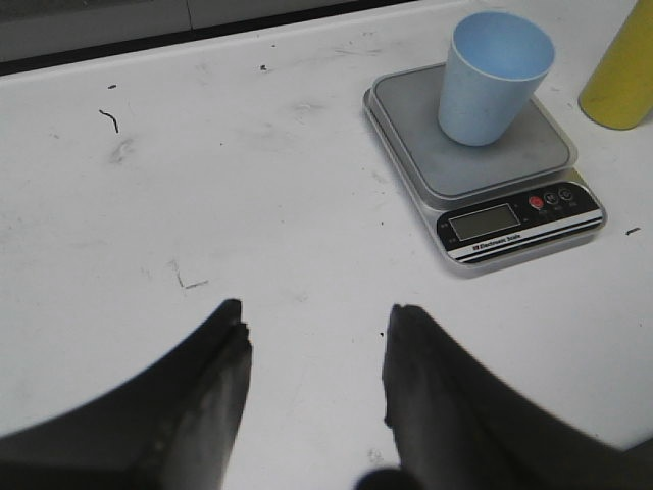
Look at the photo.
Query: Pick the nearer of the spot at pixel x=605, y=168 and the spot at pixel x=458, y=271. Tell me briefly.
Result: Pretty sure it's the spot at pixel x=458, y=271.
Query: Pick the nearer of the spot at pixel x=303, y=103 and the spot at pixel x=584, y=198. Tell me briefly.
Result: Pretty sure it's the spot at pixel x=584, y=198.
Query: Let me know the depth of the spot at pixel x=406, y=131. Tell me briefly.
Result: It's 424 mm away.
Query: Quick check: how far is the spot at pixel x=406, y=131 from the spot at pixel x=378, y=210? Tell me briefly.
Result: Just about 72 mm.
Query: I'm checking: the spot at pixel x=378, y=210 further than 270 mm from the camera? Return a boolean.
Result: true
